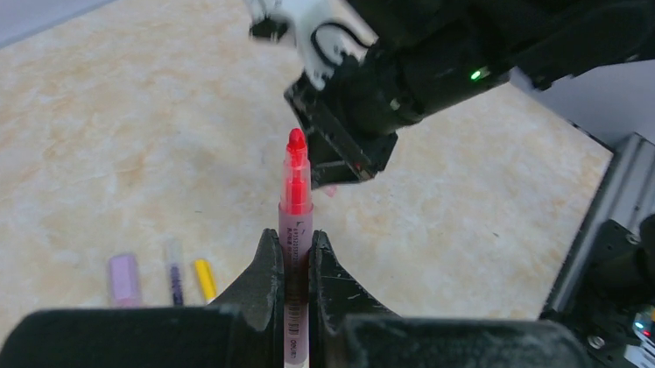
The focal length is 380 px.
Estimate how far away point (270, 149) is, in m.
0.476
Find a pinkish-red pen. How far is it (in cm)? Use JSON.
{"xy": [295, 187], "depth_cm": 11.0}
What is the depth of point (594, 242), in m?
0.488
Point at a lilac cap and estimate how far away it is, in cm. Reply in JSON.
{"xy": [123, 280], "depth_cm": 35.4}
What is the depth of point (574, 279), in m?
0.454
